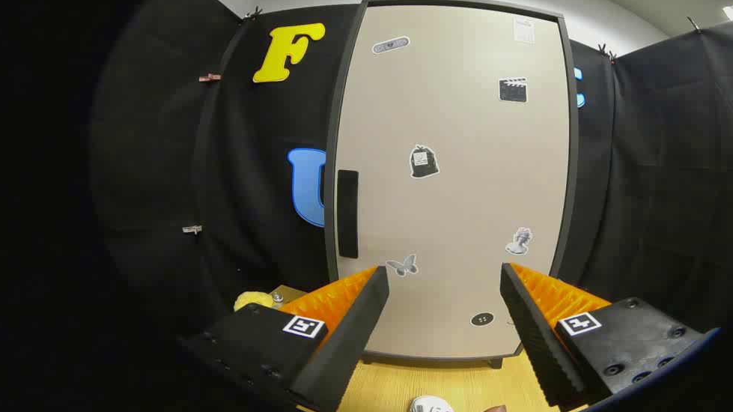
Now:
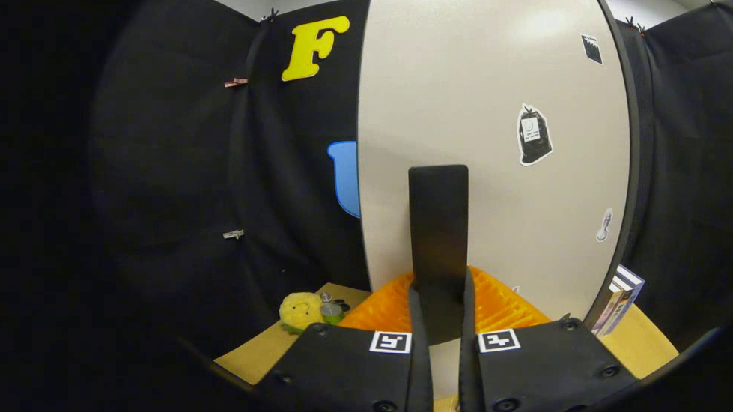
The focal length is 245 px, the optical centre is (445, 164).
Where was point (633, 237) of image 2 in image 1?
[581, 257]
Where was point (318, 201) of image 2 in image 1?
[274, 203]
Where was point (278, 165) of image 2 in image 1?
[240, 166]
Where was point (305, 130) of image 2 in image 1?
[268, 133]
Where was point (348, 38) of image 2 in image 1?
[320, 45]
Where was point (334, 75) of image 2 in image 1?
[302, 81]
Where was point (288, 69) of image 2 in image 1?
[260, 70]
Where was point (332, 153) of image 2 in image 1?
[292, 159]
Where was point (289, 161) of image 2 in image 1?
[250, 162]
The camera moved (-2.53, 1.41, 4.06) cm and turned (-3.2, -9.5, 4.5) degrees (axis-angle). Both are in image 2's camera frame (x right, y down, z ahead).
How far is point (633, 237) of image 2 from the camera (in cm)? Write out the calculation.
In image 1: (581, 257)
Lens distortion: too large to triangulate
Estimated depth ≈ 73.1 cm
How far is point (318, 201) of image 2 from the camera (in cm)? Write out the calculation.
In image 1: (274, 203)
Lens distortion: too large to triangulate
Estimated depth ≈ 75.5 cm
